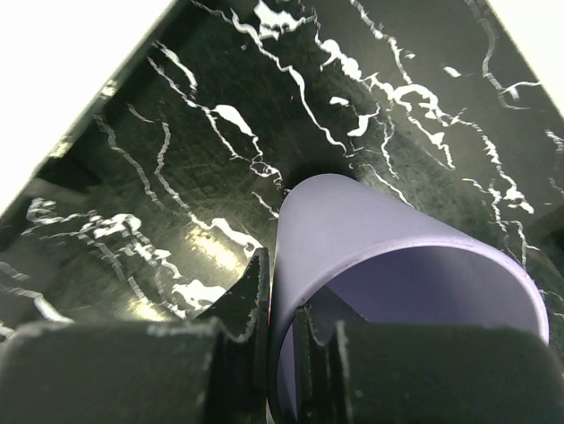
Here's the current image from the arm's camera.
> Depth to point x=183, y=142, please.
~21.8 cm.
> How far is point x=449, y=28 from where the picture was taken?
~19.9 cm.
> Where along the depth axis is point x=53, y=119, counting from the camera?
~18.4 cm.
